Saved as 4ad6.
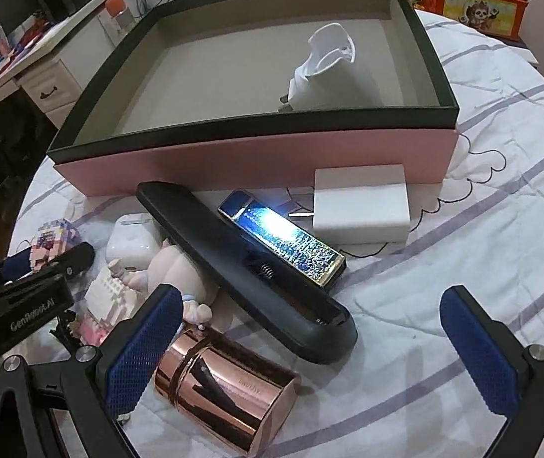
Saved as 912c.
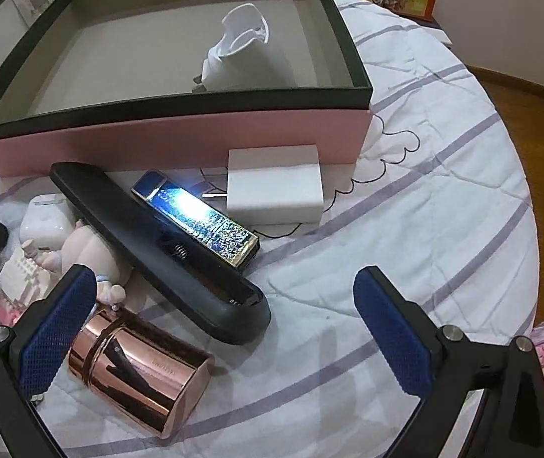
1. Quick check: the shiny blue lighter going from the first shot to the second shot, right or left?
Left
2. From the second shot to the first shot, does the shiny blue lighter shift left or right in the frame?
Right
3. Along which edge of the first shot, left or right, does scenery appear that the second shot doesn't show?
Left
